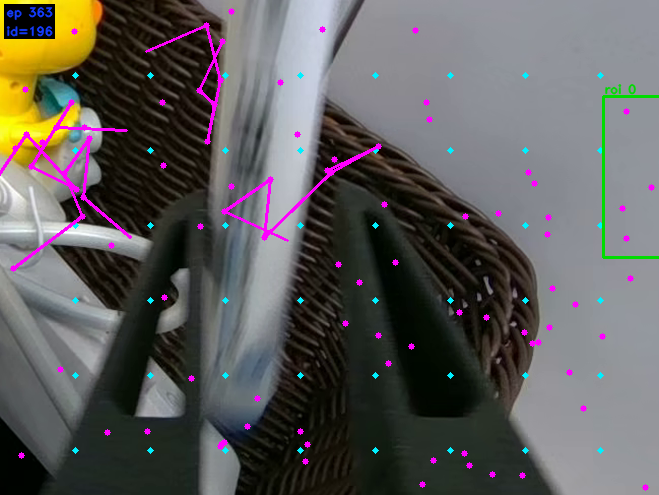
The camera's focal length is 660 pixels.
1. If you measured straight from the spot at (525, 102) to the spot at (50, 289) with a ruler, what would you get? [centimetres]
16.3 cm
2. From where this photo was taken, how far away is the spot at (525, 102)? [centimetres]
23.1 cm
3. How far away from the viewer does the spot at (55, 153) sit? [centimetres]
24.7 cm
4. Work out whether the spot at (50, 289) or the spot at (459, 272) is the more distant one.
the spot at (459, 272)
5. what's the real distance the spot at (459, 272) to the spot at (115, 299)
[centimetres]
13.8 cm
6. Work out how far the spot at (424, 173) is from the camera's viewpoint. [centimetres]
25.0 cm
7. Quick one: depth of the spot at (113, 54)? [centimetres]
27.5 cm
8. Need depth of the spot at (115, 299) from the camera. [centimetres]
27.0 cm
